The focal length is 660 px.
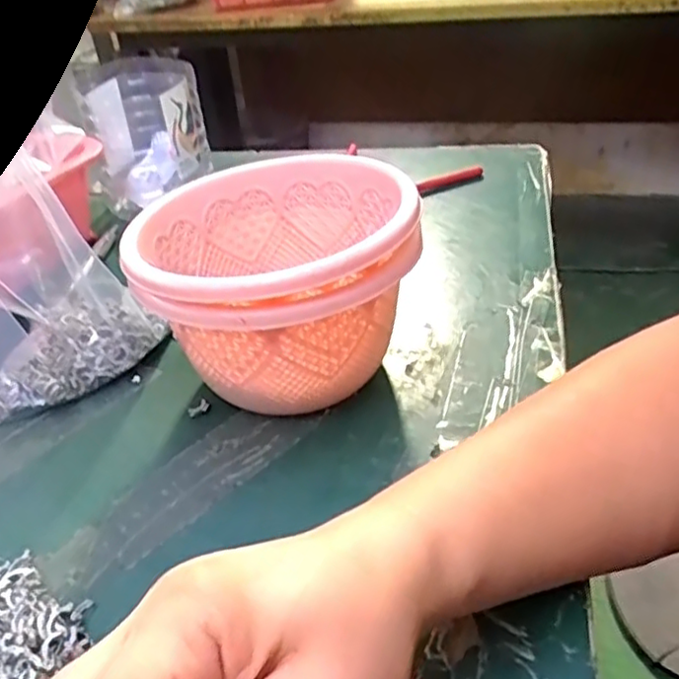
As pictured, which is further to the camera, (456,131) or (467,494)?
(456,131)

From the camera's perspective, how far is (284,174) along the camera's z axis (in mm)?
391

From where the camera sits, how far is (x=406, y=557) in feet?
0.639

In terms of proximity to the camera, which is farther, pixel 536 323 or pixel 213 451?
pixel 536 323

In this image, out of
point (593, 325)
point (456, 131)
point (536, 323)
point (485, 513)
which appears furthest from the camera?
point (456, 131)

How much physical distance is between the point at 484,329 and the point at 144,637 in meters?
0.296

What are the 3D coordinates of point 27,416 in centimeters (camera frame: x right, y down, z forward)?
(-17.8, 4.4, 37.9)

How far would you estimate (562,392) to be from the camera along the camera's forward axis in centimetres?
26.6

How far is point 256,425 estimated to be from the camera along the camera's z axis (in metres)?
0.356

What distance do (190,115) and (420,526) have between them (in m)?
0.466

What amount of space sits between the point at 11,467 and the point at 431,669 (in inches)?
9.40

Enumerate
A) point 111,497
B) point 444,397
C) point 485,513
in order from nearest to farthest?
point 485,513, point 111,497, point 444,397

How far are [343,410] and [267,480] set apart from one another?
0.199 ft

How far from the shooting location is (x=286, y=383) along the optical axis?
326 millimetres

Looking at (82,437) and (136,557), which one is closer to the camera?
(136,557)

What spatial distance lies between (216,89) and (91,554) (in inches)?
70.45

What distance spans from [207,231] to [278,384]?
0.384 ft

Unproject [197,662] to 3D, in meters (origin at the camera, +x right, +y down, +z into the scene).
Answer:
(-0.034, 0.077, 0.159)

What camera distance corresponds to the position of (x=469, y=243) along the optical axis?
0.493 meters

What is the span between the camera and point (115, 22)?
1.423 meters

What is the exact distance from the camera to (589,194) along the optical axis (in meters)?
2.177

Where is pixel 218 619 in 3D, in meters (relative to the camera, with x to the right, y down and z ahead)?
(-0.030, 0.069, 0.164)

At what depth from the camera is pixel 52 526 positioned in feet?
1.025
